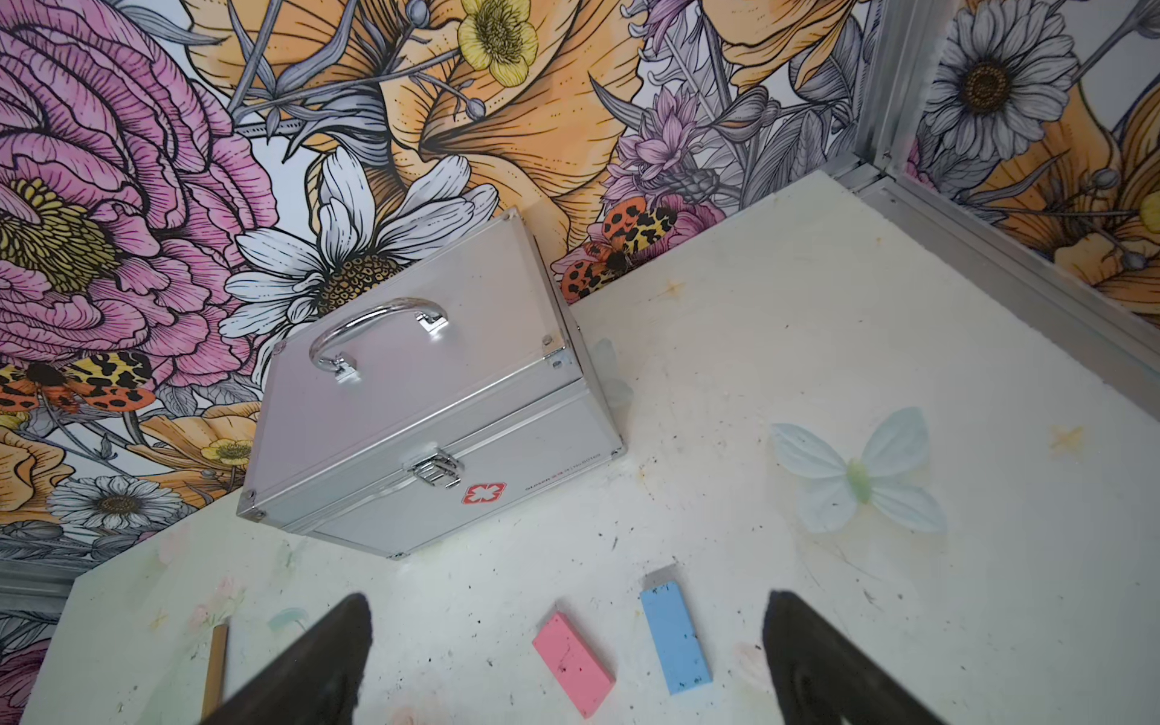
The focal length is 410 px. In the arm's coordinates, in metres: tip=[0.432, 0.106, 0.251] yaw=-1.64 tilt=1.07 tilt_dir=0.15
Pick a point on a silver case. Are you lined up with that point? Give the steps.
Silver case: pixel (485, 391)
Going straight down, the gripper lands at: (686, 641)
Error right in the picture ≈ -0.086 m
Error up in the picture ≈ 0.124 m
Picture right, in the arm's axes = (cos(yaw), sin(yaw)) = (cos(-1.64), sin(-1.64)) = (-0.069, -0.998)
Picture up, in the arm's axes = (-sin(yaw), cos(yaw)) = (0.998, -0.069)
Move = error right × picture right + error up × picture up = -0.086 × (-0.069, -0.998) + 0.124 × (0.998, -0.069) = (0.130, 0.077) m
Target = tip + move = (0.432, 0.106) + (0.130, 0.077) = (0.562, 0.183) m
Distance to move = √(0.130² + 0.077²) = 0.151 m
Lined up (within 0.02 m)? 0.151 ≥ 0.02, so no
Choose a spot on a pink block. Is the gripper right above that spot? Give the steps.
Pink block: pixel (586, 683)
Going straight down, the gripper lands at: (686, 641)
Error right in the picture ≈ -0.073 m
Error up in the picture ≈ -0.022 m
Picture right, in the arm's axes = (cos(yaw), sin(yaw)) = (cos(-1.64), sin(-1.64)) = (-0.069, -0.998)
Picture up, in the arm's axes = (-sin(yaw), cos(yaw)) = (0.998, -0.069)
Move = error right × picture right + error up × picture up = -0.073 × (-0.069, -0.998) + (-0.022) × (0.998, -0.069) = (-0.017, 0.074) m
Target = tip + move = (0.432, 0.106) + (-0.017, 0.074) = (0.415, 0.180) m
Distance to move = √((-0.017)² + 0.074²) = 0.076 m
Lined up (within 0.02 m)? 0.076 ≥ 0.02, so no
